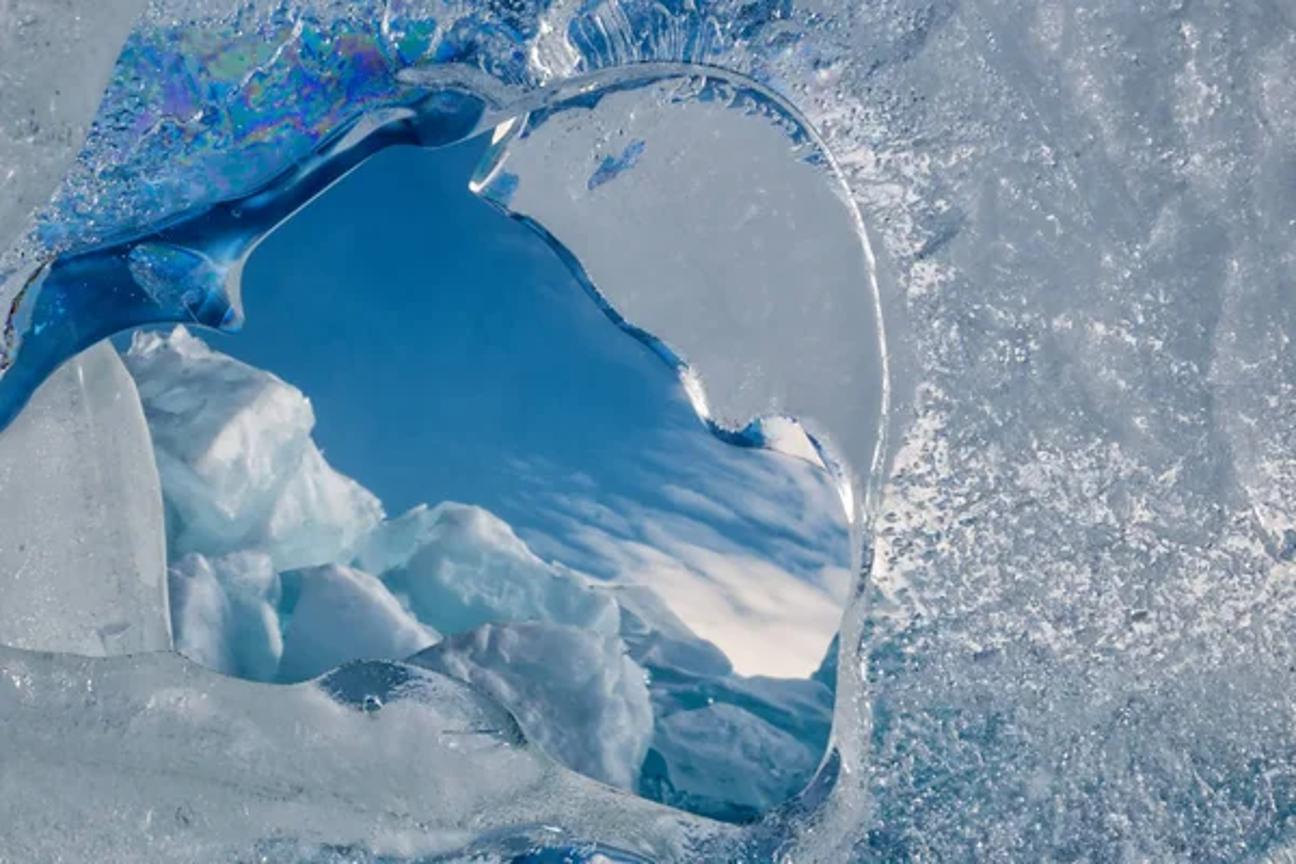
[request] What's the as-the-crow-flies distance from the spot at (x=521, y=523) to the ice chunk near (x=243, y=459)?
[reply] approximately 0.62 m
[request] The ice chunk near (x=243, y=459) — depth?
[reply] approximately 3.52 m
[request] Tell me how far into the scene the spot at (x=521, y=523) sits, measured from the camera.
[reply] approximately 3.67 m
